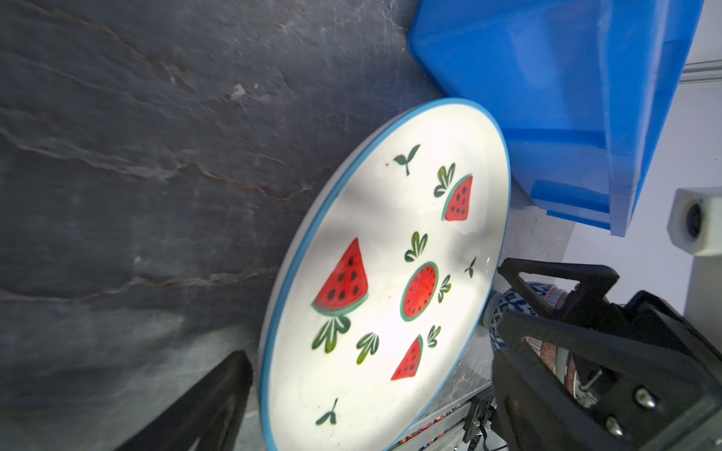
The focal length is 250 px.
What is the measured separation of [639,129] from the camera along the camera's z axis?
0.386ft

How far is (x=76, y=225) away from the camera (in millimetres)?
75

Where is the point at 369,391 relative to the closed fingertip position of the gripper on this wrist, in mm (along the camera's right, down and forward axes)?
(3, 47, 63)

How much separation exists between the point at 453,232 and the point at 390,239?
0.067m

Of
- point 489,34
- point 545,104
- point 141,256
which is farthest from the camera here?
point 545,104

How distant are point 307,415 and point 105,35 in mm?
146

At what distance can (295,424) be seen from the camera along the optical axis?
111 millimetres

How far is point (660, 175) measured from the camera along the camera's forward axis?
0.580 meters

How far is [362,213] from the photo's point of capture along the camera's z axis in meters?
0.112

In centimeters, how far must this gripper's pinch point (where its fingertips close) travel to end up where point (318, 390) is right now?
4.2

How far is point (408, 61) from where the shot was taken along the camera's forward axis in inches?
5.74

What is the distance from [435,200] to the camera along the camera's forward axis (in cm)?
15.2

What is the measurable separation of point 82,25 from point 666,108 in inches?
19.74

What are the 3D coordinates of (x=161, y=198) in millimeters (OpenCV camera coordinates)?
(-69, -7, 86)

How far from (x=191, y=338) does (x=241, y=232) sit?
0.145 ft

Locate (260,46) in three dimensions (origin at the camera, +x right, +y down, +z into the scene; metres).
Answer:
(-0.039, -0.061, 0.095)

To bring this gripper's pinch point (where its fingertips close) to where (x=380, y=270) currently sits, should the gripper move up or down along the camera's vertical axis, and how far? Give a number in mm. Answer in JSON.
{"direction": "up", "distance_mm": 27}

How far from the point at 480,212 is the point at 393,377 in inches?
5.04

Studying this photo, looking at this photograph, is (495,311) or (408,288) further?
(495,311)

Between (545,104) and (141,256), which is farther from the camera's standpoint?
(545,104)

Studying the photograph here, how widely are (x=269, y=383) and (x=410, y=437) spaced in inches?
10.42

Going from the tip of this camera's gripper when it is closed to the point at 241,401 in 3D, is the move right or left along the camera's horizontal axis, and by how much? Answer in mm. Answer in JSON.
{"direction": "left", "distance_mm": 43}

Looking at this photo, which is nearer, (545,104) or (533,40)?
(533,40)

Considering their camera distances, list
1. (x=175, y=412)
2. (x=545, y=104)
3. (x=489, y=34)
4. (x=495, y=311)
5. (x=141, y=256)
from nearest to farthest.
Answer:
(x=175, y=412), (x=141, y=256), (x=489, y=34), (x=545, y=104), (x=495, y=311)

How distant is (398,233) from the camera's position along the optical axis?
0.139m

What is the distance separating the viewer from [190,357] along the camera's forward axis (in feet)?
0.343

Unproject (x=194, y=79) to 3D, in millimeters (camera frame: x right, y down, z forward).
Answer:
(-57, -44, 85)
